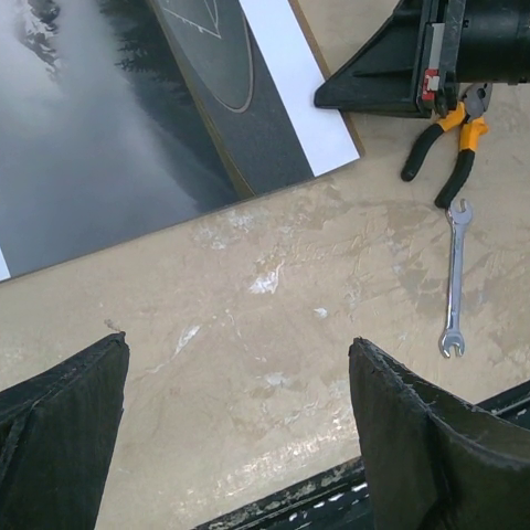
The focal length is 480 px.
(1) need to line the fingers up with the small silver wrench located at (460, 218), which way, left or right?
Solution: The small silver wrench located at (460, 218)? right.
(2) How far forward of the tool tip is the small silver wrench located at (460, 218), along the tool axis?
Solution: Estimated 22.2 cm.
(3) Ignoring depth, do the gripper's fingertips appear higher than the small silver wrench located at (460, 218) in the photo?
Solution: No.
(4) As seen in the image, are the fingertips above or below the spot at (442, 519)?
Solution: In the image, the fingertips are above the spot at (442, 519).
